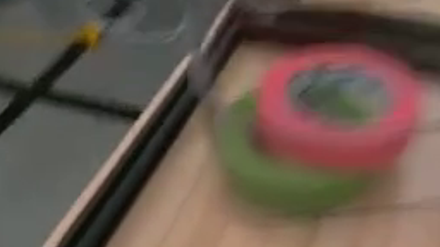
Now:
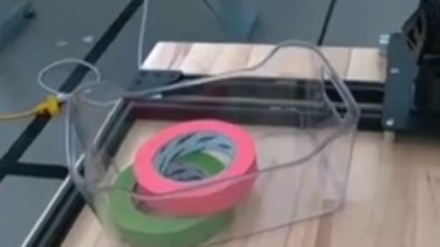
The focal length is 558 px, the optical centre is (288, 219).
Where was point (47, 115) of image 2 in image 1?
[84, 44]
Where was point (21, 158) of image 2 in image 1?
[54, 84]
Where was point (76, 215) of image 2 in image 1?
[167, 148]
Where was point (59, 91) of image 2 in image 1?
[104, 16]
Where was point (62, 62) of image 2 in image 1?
out of view
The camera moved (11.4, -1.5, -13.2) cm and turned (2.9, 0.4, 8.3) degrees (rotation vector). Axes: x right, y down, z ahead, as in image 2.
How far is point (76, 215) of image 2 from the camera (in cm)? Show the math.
In image 1: (167, 148)
Lens distortion: small
With the camera's turn undone = (167, 148) rotated by (-2.9, -0.4, -8.3) degrees = (157, 195)
Shift in x = 157 - 76 = 81 px
Pixels from centre = 157 - 288 = -131 px
Depth = (focal length * move right - pixels from centre * move ahead) / shift = (558 * 11.4 - (-131) * (-13.2)) / 81 = (6361.2 - 1729.2) / 81 = 4632 / 81 = 57.2 cm
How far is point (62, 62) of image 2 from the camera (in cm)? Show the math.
In image 1: out of view, so can't triangulate
Estimated depth: about 248.1 cm
